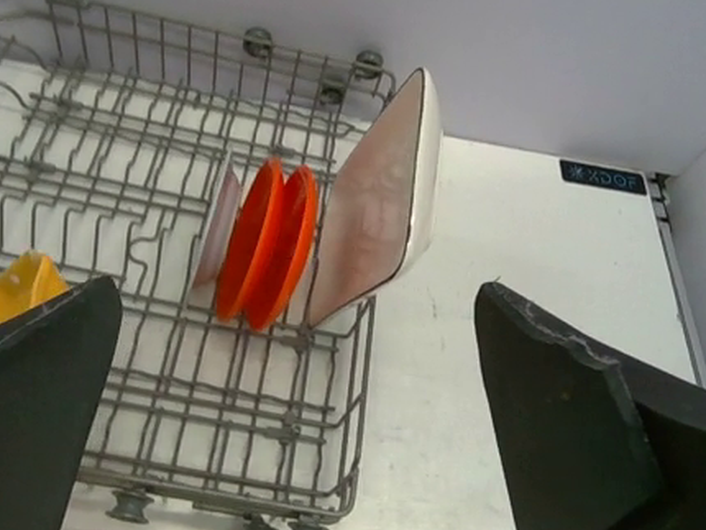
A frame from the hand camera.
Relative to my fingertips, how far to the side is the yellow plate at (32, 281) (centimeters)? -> Left: 13.9 centimeters.
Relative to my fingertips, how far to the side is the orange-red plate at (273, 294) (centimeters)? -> Left: 3.3 centimeters.
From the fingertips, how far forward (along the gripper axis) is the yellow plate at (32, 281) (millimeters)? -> ~98 millimeters.
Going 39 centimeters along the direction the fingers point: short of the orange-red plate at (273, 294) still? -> No.
